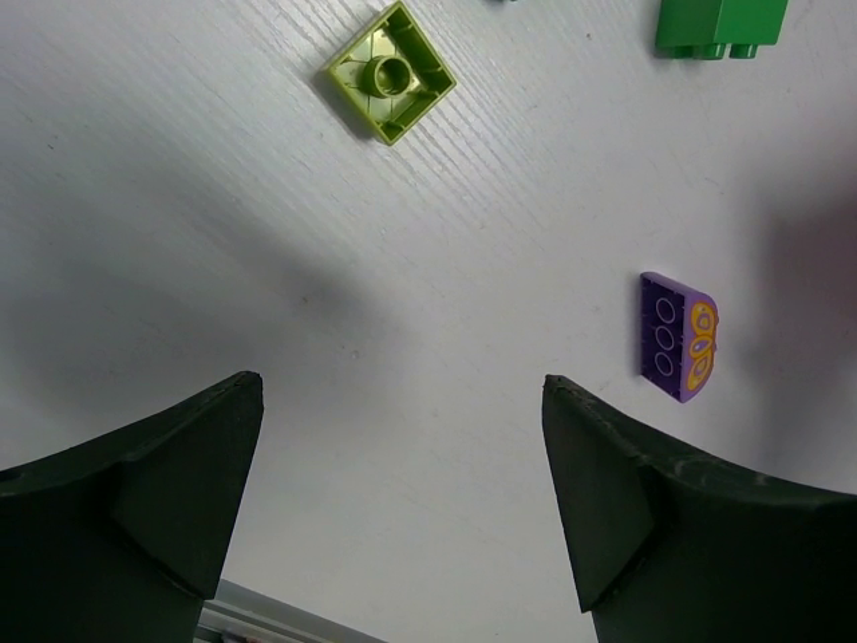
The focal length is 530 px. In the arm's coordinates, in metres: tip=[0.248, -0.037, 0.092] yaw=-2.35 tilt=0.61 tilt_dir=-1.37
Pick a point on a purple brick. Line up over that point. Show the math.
Purple brick: pixel (679, 336)
Where the gripper would land: (336, 297)
Offset right in the image ≈ 0.160 m
Offset up in the image ≈ -0.029 m
Image right, in the arm's axes = (cos(yaw), sin(yaw)) = (cos(-2.35), sin(-2.35)) = (-0.703, -0.711)
Image up, in the arm's axes = (-sin(yaw), cos(yaw)) = (0.711, -0.703)
Move = offset right × image right + offset up × image up = 0.160 × (-0.703, -0.711) + (-0.029) × (0.711, -0.703) = (-0.133, -0.093) m
Goal = tip + move = (0.248, -0.037) + (-0.133, -0.093) = (0.115, -0.130) m
Distance to move = √((-0.133)² + (-0.093)²) = 0.162 m
Lined up to begin with (within 0.02 m)? 0.162 ≥ 0.02, so no
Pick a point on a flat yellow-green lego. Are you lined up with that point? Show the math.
Flat yellow-green lego: pixel (390, 74)
Where the gripper would land: (336, 297)
Offset right in the image ≈ 0.020 m
Offset up in the image ≈ 0.085 m
Image right, in the arm's axes = (cos(yaw), sin(yaw)) = (cos(-2.35), sin(-2.35)) = (-0.703, -0.711)
Image up, in the arm's axes = (-sin(yaw), cos(yaw)) = (0.711, -0.703)
Move = offset right × image right + offset up × image up = 0.020 × (-0.703, -0.711) + 0.085 × (0.711, -0.703) = (0.046, -0.074) m
Goal = tip + move = (0.248, -0.037) + (0.046, -0.074) = (0.294, -0.111) m
Distance to move = √(0.046² + (-0.074)²) = 0.087 m
Lined up (within 0.02 m)? 0.087 ≥ 0.02, so no
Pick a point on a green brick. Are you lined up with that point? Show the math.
Green brick: pixel (719, 27)
Where the gripper would land: (336, 297)
Offset right in the image ≈ 0.140 m
Offset up in the image ≈ 0.102 m
Image right, in the arm's axes = (cos(yaw), sin(yaw)) = (cos(-2.35), sin(-2.35)) = (-0.703, -0.711)
Image up, in the arm's axes = (-sin(yaw), cos(yaw)) = (0.711, -0.703)
Move = offset right × image right + offset up × image up = 0.140 × (-0.703, -0.711) + 0.102 × (0.711, -0.703) = (-0.026, -0.171) m
Goal = tip + move = (0.248, -0.037) + (-0.026, -0.171) = (0.222, -0.208) m
Distance to move = √((-0.026)² + (-0.171)²) = 0.173 m
Lined up (within 0.02 m)? 0.173 ≥ 0.02, so no
